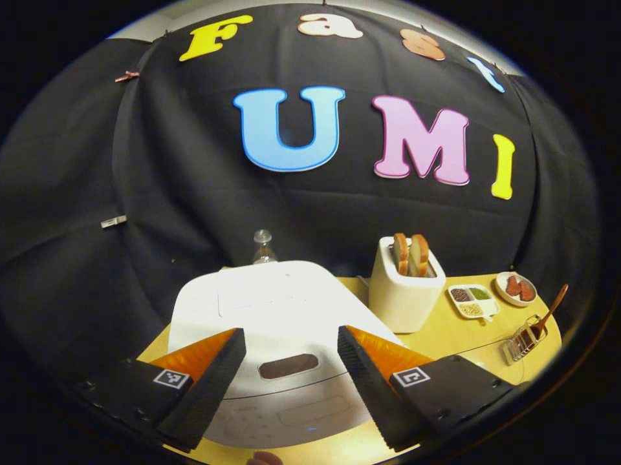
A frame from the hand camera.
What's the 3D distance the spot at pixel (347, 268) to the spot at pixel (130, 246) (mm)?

825 mm.

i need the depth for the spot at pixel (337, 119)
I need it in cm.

49 cm.

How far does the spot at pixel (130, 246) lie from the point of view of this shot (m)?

0.58 m.

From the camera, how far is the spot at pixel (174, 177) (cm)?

55 cm.

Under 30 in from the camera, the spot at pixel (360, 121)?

Yes.

